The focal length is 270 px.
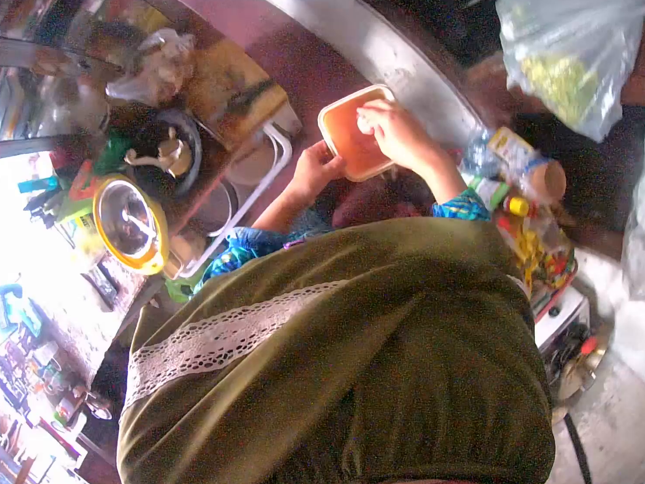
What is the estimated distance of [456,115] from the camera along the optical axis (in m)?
0.760

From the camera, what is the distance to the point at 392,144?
0.330 meters

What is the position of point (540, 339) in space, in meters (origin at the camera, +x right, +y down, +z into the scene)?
(0.795, 0.368, 0.695)

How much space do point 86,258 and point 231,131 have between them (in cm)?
59.9

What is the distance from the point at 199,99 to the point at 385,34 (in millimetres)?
613

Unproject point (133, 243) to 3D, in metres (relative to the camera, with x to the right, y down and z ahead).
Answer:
(-0.473, 0.008, 0.552)

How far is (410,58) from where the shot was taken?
2.231ft

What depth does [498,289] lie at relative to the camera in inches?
10.34

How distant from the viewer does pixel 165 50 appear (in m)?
0.392

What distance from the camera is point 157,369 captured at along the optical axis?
0.554 feet

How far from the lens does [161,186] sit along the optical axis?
0.518m

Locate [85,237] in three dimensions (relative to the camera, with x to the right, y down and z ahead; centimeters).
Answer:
(-67.7, -0.6, 54.3)

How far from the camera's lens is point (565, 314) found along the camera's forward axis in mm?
653

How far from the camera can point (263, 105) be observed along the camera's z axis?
0.505 meters
